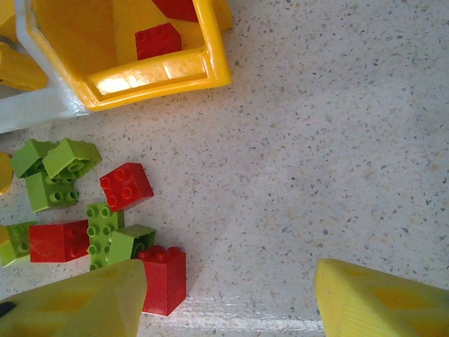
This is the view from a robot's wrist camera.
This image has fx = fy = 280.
### Exceeds 7.7 cm in width: the lime green lego at column 72, row 158?
[1] No
[2] Yes
[1] No

### What's the actual width across the red lego at column 127, row 187?
[1] 3.5 cm
[2] 6.5 cm
[1] 3.5 cm

### What distance is there between the lime green lego at column 72, row 158 and the red lego at column 127, row 187?
[1] 5.3 cm
[2] 3.1 cm
[1] 5.3 cm

### What depth would a depth sensor at the camera report for the yellow container at column 85, row 38?
[1] 32.4 cm
[2] 20.6 cm
[2] 20.6 cm

### What's the range from the camera to the red lego at column 127, row 187?
[1] 14.1 cm
[2] 50.9 cm
[3] 21.7 cm
[4] 33.2 cm
[3] 21.7 cm

